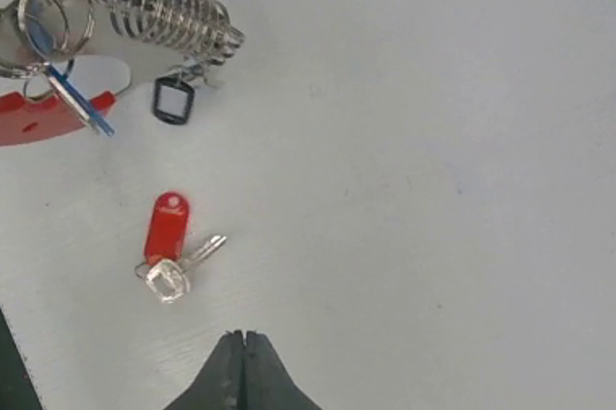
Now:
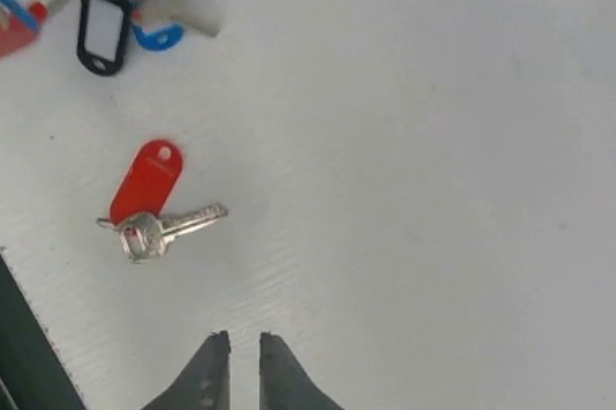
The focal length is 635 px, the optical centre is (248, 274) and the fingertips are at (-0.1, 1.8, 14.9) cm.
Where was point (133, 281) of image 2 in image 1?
[101, 322]
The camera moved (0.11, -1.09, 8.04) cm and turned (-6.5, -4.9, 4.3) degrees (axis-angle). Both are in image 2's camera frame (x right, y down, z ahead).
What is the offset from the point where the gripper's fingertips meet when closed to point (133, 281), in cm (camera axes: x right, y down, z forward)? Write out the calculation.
Same point in image 1: (101, 322)
Lens distortion: small
Without the rotation = (101, 322) rotated by (6.5, 4.9, -4.3) degrees = (159, 258)
Shift in x = 159 - 133 = 26 px
Pixels from centre = 159 - 248 = -89 px
Depth = (focal length * move right - pixels from centre * move ahead) / shift = (635 * 0.11 - (-89) * 8.04) / 26 = (69.85 - (-715.56)) / 26 = 785.41 / 26 = 30.2 cm
Right of the camera = (x - centre x) * depth / focal length = (133 - 248) * 30.2 / 635 = -5.5 cm
Down from the camera = (y - centre y) * depth / focal length = (281 - 274) * 30.2 / 635 = 0.3 cm
Offset = (right, down, depth) - fingertips = (-5.5, 0.3, 30.2) - (-0.1, 1.8, 14.9) = (-5.4, -1.5, 15.3) cm
Between the fingers? no
